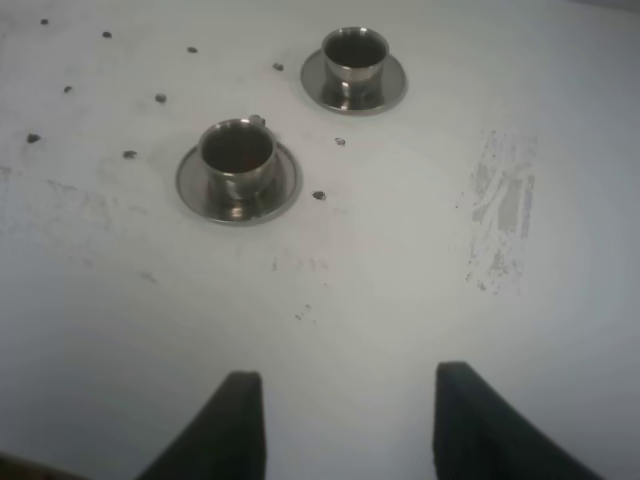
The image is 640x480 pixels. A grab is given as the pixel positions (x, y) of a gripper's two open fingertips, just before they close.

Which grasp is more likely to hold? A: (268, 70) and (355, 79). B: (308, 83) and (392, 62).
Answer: B

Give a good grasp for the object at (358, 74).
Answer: [[309, 71], [396, 77]]

